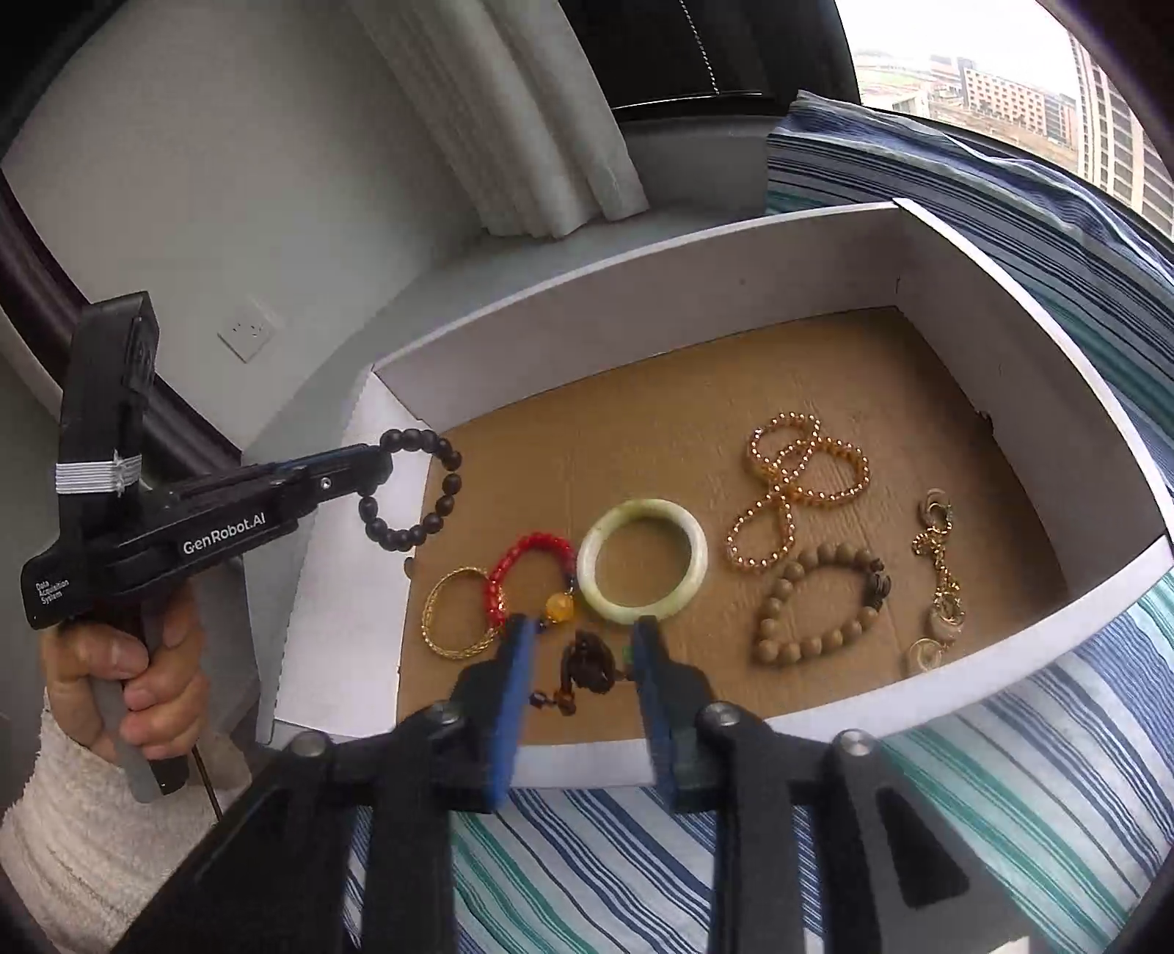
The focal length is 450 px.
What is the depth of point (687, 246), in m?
0.28
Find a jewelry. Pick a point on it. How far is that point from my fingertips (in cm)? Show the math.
Where the fingertips would meet: at (584, 631), depth ~ 12.9 cm
Jewelry: at (629, 511), depth ~ 28.0 cm
Ahead = object depth - fingertip depth = 28.0 - 12.9 = 15.1 cm
Right of the fingertips ~ 2.9 cm
Down from the fingertips ~ -3.3 cm
Total distance = sqrt(ahead**2 + right**2 + down**2) = sqrt(15.1**2 + 2.9**2 + (-3.3)**2) = 15.7 cm
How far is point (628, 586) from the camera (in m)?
0.26
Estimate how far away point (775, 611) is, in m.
0.22
